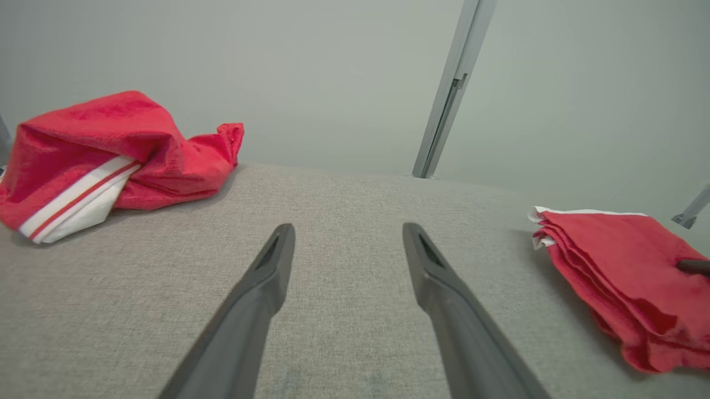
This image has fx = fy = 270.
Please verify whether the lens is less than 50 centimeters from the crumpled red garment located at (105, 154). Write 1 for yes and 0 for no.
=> 1
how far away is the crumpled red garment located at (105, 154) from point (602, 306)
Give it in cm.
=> 40.6 centimeters.
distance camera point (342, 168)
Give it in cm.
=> 69.7 centimeters.
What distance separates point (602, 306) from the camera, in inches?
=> 7.7 inches.
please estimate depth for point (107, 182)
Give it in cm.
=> 22.0 centimeters.
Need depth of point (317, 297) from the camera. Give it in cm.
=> 19.5 centimeters.
